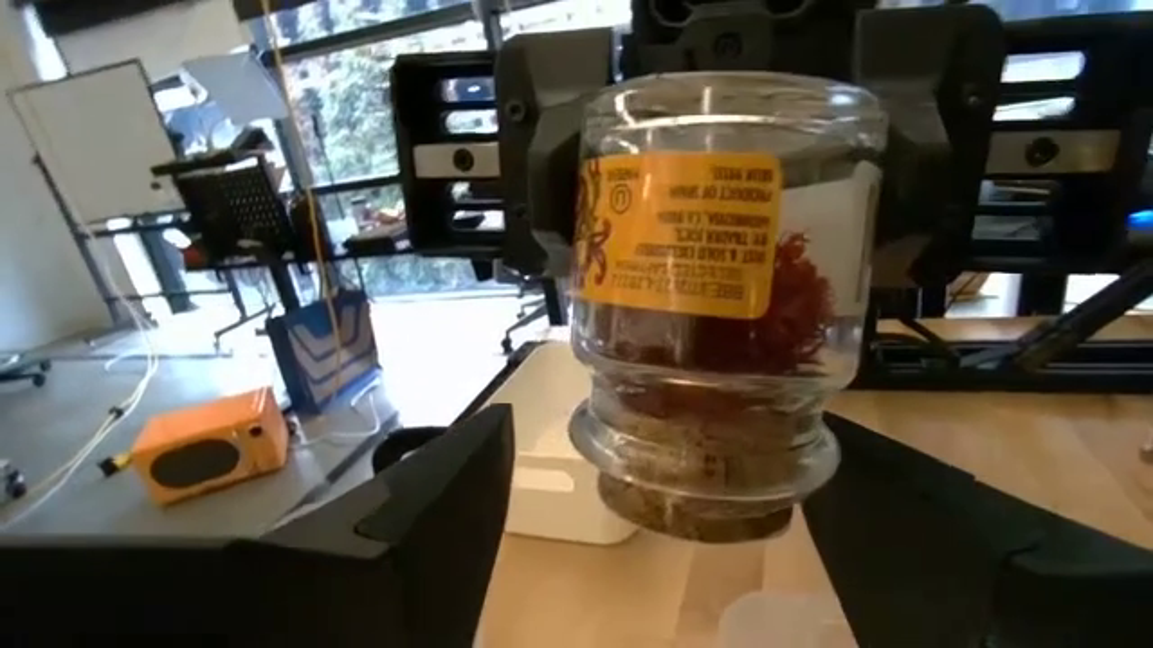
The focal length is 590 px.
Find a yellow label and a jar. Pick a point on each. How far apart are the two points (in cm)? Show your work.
Yellow label: pixel (678, 209), depth ~ 7.0 cm
Jar: pixel (730, 171), depth ~ 6.8 cm
Difference across the image ~ 0.7 cm
Depth difference = 7.0 - 6.8 = 0.2 cm
Straight-line distance = sqrt(difference across the image**2 + depth difference**2) = sqrt(0.7**2 + 0.2**2) = 0.7 cm
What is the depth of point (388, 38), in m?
3.10
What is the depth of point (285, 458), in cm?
241.1
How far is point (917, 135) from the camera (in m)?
0.08
